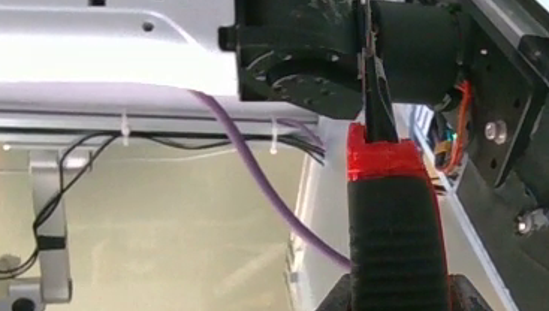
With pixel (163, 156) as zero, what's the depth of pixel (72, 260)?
Approx. 0.182 m
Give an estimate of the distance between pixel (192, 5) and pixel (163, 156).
Approx. 0.479 m
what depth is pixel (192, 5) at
Approx. 0.348 m
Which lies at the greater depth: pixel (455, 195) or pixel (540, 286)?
Pixel (455, 195)
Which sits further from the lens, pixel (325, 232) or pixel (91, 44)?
Pixel (325, 232)
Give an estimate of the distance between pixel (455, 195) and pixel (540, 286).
Approx. 0.115 m
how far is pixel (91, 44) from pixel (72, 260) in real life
Approx. 0.705 m
